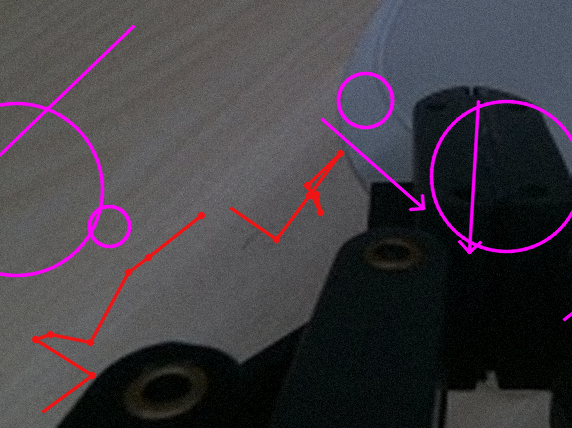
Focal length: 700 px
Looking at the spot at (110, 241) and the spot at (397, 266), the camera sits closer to the spot at (397, 266).
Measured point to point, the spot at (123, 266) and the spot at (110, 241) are 0.4 inches apart.
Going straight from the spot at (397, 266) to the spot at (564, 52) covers 2.4 inches.
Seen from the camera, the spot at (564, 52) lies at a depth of 4.3 inches.
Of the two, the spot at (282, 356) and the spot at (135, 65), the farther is the spot at (135, 65).
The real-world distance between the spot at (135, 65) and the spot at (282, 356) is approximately 8.6 inches.
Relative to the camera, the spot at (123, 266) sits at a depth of 9.4 inches.
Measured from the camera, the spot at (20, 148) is 10.3 inches away.
